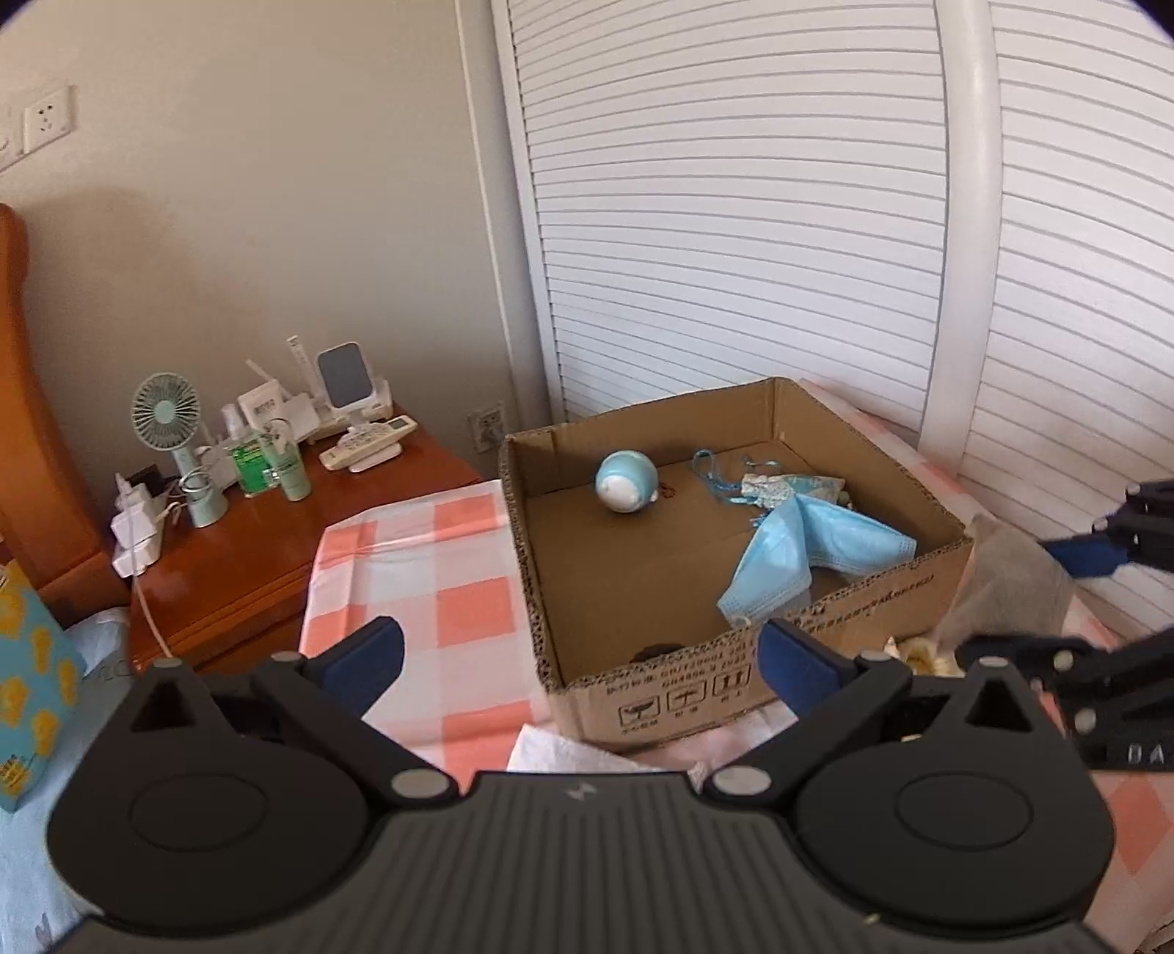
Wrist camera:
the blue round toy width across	4.6 centimetres
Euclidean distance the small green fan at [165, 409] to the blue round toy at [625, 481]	58.6 centimetres
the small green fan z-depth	54.1 centimetres
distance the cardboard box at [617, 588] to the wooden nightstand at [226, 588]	44.0 centimetres
